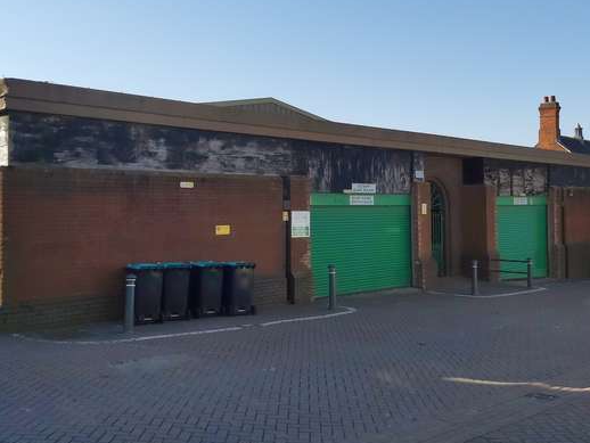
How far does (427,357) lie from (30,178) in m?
6.86

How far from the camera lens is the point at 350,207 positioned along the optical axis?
1668cm

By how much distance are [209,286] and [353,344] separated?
3184 mm

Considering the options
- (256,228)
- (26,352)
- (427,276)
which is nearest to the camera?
(26,352)

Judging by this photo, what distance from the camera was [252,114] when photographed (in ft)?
46.4

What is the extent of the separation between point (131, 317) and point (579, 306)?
1068cm

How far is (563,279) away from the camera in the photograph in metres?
23.3

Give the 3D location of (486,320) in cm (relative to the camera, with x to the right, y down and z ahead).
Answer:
(381, 196, 1327)

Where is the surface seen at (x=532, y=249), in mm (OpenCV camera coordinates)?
(8164, 973, 22898)

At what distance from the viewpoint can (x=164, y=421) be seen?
21.2 feet

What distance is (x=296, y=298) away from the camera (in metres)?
14.9

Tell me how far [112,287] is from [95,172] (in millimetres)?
2048

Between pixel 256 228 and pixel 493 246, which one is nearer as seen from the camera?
pixel 256 228

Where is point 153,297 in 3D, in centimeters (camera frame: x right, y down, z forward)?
(-246, 132, 1161)

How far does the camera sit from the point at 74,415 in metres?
6.52

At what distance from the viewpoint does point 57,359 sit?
8822 mm

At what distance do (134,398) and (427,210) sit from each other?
12876 millimetres

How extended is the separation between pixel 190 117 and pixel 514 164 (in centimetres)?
1300

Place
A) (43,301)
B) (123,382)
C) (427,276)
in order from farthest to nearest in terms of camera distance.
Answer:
(427,276), (43,301), (123,382)

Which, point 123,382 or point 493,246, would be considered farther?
point 493,246

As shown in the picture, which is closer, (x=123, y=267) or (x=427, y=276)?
(x=123, y=267)

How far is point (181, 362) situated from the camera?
8862 mm

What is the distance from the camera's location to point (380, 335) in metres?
11.4
